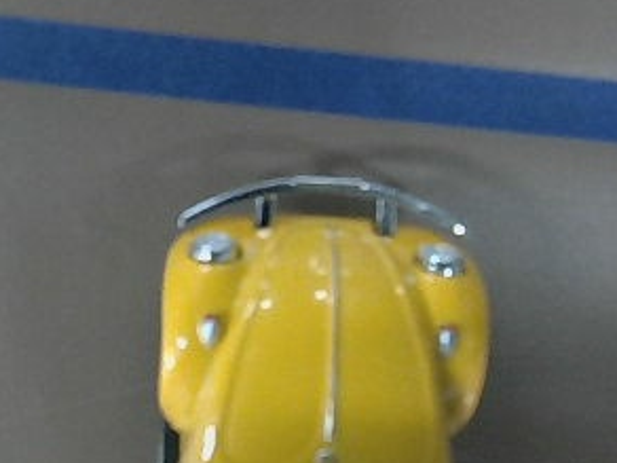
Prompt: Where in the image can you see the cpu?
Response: not in this picture

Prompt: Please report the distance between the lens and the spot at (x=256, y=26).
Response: 16.0 cm

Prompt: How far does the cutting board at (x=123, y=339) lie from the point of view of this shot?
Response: not found

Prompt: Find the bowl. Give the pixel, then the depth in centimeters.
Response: can't see any bowl

